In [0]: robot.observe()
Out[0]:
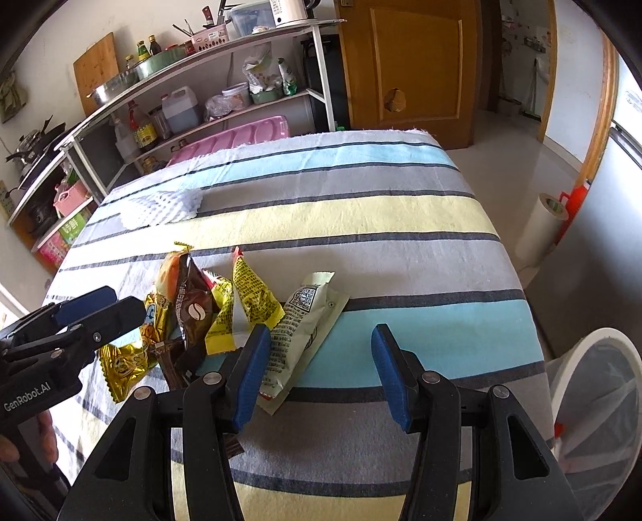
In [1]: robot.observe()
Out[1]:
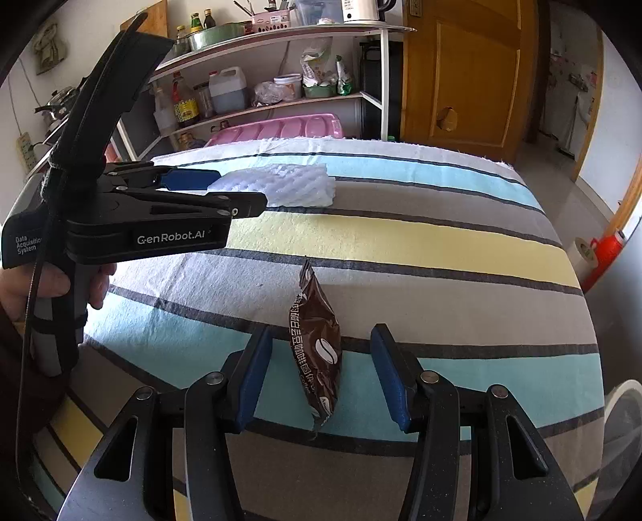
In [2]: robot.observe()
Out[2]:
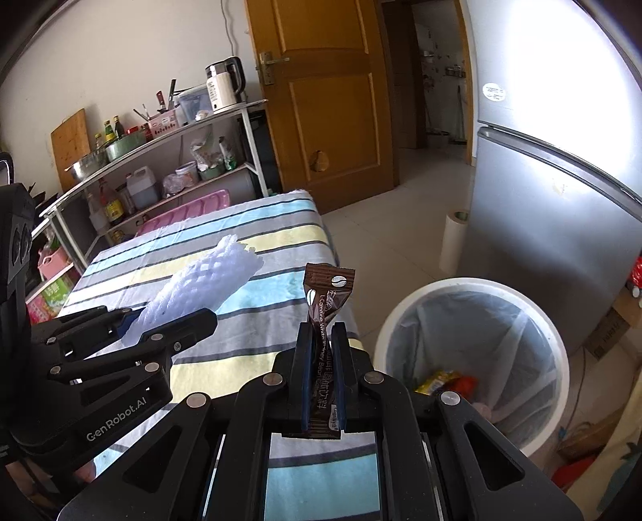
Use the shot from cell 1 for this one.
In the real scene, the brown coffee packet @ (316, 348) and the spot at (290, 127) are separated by 36.5 inches, point to point.
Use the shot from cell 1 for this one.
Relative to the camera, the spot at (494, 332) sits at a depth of 4.5 inches.
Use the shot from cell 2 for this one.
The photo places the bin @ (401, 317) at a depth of 10.6 inches.
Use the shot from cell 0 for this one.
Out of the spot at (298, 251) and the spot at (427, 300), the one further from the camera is the spot at (298, 251).
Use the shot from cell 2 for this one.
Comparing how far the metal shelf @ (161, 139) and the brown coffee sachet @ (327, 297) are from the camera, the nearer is the brown coffee sachet.
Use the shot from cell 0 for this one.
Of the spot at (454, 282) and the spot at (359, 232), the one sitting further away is the spot at (359, 232).
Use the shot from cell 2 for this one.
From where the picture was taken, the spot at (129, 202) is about 40.4 inches away.
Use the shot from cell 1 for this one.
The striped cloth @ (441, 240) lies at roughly 6.3 inches from the camera.
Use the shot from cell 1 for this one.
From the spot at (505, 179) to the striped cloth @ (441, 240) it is 6.3 inches.
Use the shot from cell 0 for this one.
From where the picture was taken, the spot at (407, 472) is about 3.2 inches away.
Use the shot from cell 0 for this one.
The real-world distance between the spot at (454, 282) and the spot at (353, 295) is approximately 2.6 inches.
